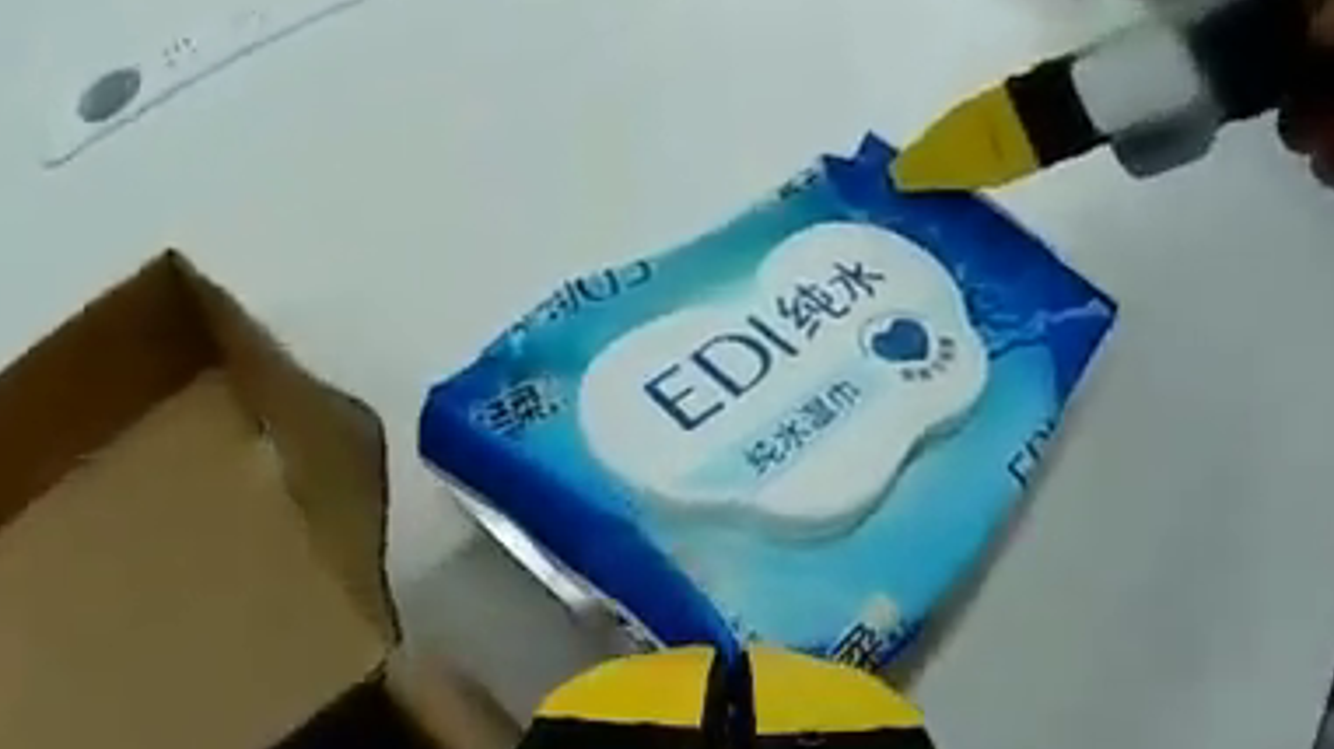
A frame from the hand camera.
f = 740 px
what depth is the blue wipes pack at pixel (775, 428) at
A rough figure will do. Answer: About 0.16 metres.
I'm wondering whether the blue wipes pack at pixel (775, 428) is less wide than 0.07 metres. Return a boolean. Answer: false
